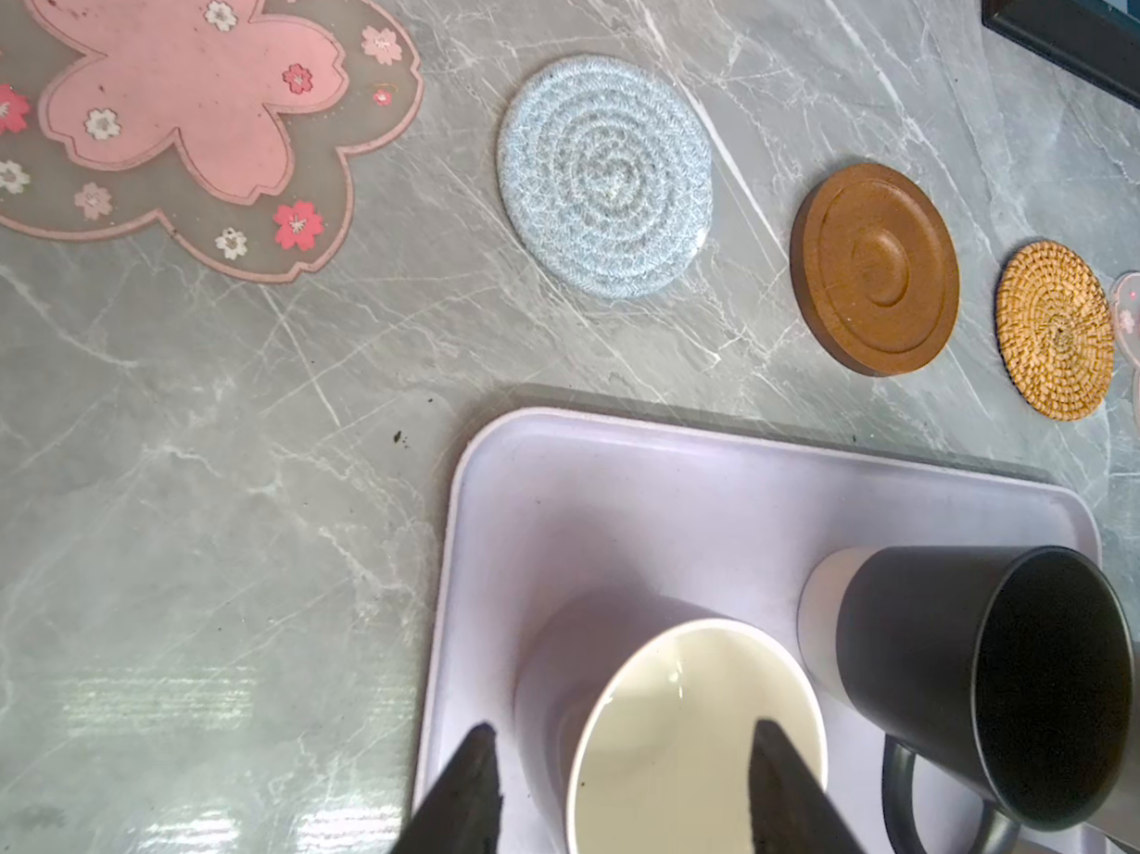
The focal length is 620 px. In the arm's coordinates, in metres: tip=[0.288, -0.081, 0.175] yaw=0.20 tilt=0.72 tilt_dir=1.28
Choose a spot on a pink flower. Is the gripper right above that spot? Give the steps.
Pink flower: pixel (2, 106)
Where the gripper would land: (457, 608)
Error right in the image ≈ -0.153 m
Error up in the image ≈ 0.158 m
Image right, in the arm's axes = (cos(yaw), sin(yaw)) = (cos(0.20), sin(0.20)) = (0.980, 0.199)
Image up, in the arm's axes = (-sin(yaw), cos(yaw)) = (-0.199, 0.980)
Move = error right × image right + error up × image up = -0.153 × (0.980, 0.199) + 0.158 × (-0.199, 0.980) = (-0.181, 0.124) m
New position = tip + move = (0.288, -0.081) + (-0.181, 0.124) = (0.107, 0.043) m
Distance to move = √((-0.181)² + 0.124²) = 0.219 m
Lined up (within 0.02 m)? 0.219 ≥ 0.02, so no
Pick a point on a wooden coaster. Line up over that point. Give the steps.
Wooden coaster: pixel (873, 257)
Where the gripper would land: (457, 608)
Error right in the image ≈ 0.215 m
Error up in the image ≈ 0.163 m
Image right, in the arm's axes = (cos(yaw), sin(yaw)) = (cos(0.20), sin(0.20)) = (0.980, 0.199)
Image up, in the arm's axes = (-sin(yaw), cos(yaw)) = (-0.199, 0.980)
Move = error right × image right + error up × image up = 0.215 × (0.980, 0.199) + 0.163 × (-0.199, 0.980) = (0.178, 0.203) m
New position = tip + move = (0.288, -0.081) + (0.178, 0.203) = (0.466, 0.122) m
Distance to move = √(0.178² + 0.203²) = 0.270 m
Lined up before moving (within 0.02 m)? 0.270 ≥ 0.02, so no
